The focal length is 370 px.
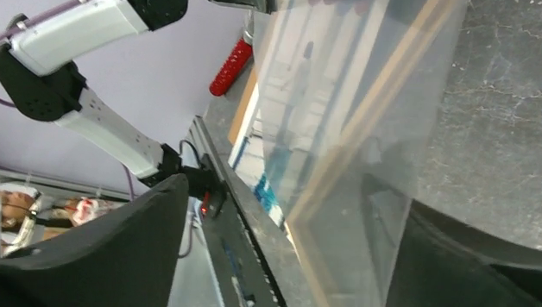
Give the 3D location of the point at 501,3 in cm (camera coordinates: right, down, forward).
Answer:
(20.5, -13.4, 32.0)

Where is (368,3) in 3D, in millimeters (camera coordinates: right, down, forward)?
(129, -199, 484)

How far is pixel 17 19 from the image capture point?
0.500 metres

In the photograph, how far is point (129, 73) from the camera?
954 mm

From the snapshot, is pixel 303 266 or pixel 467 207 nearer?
pixel 467 207

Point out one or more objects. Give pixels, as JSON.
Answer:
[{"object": "clear sheet", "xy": [353, 85]}]

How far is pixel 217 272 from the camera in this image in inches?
26.28

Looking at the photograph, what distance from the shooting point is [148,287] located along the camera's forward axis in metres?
0.106

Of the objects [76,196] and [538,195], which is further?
[76,196]

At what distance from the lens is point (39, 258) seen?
69 mm

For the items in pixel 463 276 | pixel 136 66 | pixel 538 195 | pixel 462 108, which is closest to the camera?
pixel 463 276

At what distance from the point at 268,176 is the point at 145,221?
1.637ft

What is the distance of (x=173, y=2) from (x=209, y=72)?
590 mm

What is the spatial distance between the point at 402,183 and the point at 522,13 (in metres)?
0.180

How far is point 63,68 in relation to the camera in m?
0.544

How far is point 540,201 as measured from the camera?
25.9cm

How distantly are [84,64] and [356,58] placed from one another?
0.717m

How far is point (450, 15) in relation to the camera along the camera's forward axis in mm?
366
